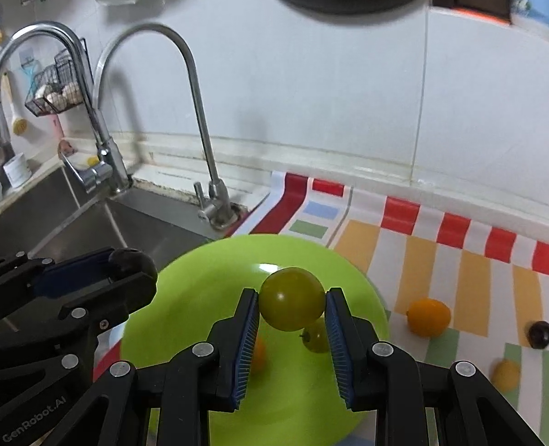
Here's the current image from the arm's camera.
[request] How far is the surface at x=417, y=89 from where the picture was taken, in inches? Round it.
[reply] Maybe 10 inches.
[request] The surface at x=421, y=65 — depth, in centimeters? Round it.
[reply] Approximately 22 centimeters.
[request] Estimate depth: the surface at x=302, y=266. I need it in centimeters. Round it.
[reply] The surface at x=302, y=266 sits about 26 centimeters away.
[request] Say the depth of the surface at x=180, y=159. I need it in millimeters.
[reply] The camera is 478 millimeters from the surface at x=180, y=159.
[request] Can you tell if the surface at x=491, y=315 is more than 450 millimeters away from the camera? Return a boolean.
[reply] false
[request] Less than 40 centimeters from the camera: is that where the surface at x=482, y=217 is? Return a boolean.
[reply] true
